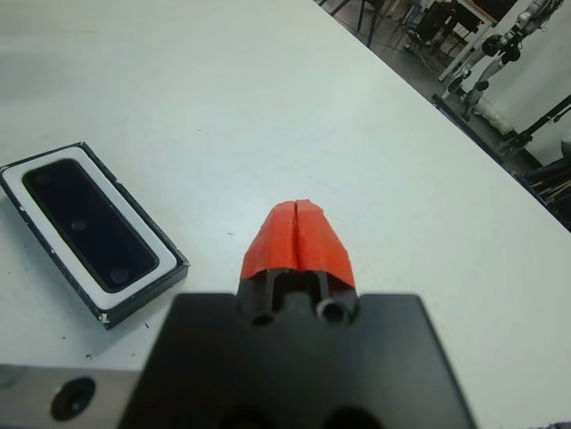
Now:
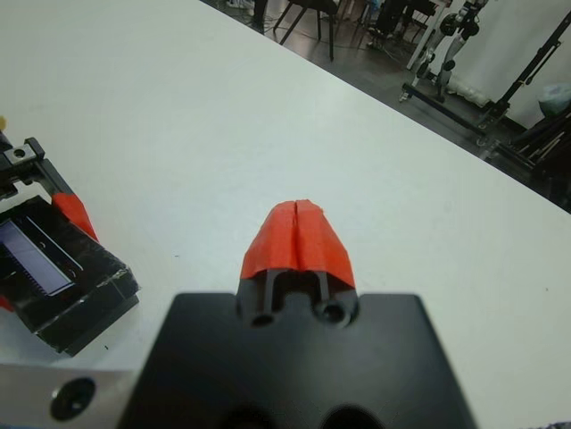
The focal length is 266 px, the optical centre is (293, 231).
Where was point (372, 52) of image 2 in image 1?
[407, 55]
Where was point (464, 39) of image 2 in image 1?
[503, 63]
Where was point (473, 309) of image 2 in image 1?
[525, 352]
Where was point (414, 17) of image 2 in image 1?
[455, 30]
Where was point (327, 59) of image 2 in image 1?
hidden
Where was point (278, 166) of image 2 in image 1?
[342, 158]
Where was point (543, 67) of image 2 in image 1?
out of view
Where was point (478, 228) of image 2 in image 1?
[529, 265]
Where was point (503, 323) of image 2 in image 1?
[550, 371]
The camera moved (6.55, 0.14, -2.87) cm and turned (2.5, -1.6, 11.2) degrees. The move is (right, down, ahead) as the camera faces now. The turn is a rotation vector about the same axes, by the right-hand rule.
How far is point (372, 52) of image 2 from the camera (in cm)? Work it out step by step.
Same point in image 1: (407, 55)
Lens distortion: small
Without the rotation = (407, 55) rotated by (-2.5, 1.6, -11.2) degrees = (378, 51)
Parallax in x = 378 − 372 = 6 px, too small to triangulate
Depth ≈ 314.1 cm
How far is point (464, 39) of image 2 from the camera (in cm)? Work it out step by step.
Same point in image 1: (503, 63)
Lens distortion: small
Without the rotation = (503, 63) rotated by (-2.5, 1.6, -11.2) degrees = (473, 38)
Parallax in x = 473 − 464 = 9 px, too small to triangulate
Depth ≈ 236.4 cm
